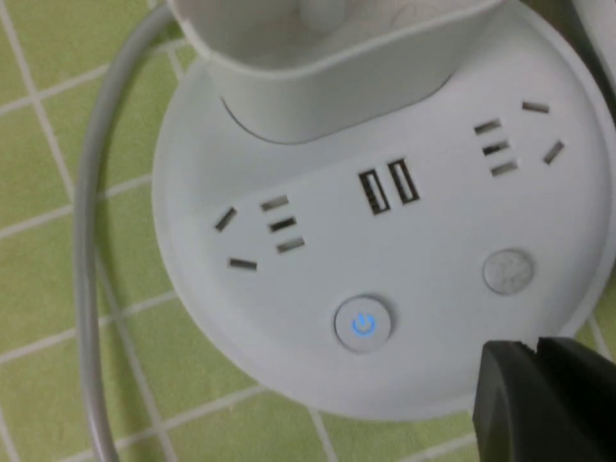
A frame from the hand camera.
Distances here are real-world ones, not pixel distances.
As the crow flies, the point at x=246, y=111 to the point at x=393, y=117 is 1.7 in.
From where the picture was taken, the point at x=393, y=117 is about 6.2 in away.
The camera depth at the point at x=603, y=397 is 3.7 in.
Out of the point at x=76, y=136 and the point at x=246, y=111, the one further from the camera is the point at x=76, y=136.
